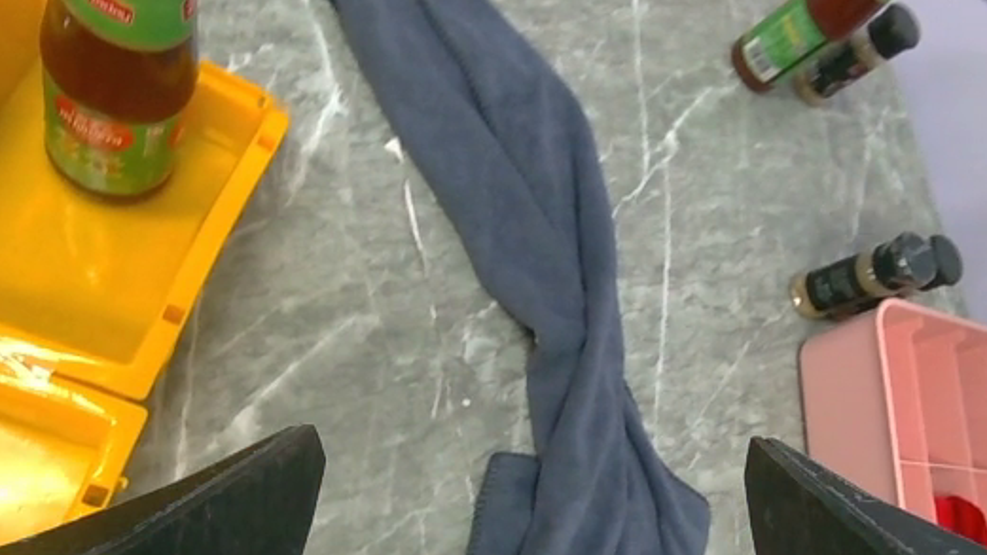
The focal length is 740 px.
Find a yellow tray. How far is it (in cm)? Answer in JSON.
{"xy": [78, 285], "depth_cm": 33.5}
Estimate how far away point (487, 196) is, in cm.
45.2
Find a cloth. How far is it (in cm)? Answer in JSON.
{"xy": [588, 544], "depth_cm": 42.9}
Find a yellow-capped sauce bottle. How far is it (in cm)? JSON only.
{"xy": [120, 19], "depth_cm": 23.8}
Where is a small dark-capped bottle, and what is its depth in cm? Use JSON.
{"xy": [891, 35], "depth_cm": 60.8}
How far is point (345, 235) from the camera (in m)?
0.414
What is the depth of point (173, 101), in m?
0.286
